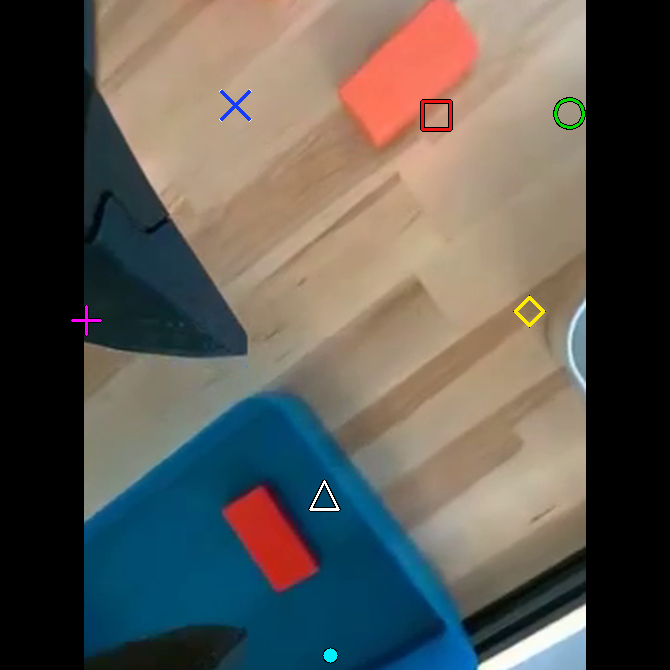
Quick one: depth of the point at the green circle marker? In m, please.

About 0.327 m.

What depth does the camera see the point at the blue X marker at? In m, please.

0.344 m, roughly.

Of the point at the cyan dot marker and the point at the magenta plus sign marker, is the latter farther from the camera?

no

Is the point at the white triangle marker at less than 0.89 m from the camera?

yes

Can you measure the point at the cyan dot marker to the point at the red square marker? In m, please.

Estimated: 0.319 m.

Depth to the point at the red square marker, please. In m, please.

It's about 0.334 m away.

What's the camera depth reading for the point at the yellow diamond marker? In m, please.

I'd say 0.338 m.

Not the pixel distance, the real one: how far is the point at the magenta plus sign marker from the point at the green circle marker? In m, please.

It's about 0.304 m.

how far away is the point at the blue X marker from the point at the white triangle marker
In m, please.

Straight line: 0.218 m.

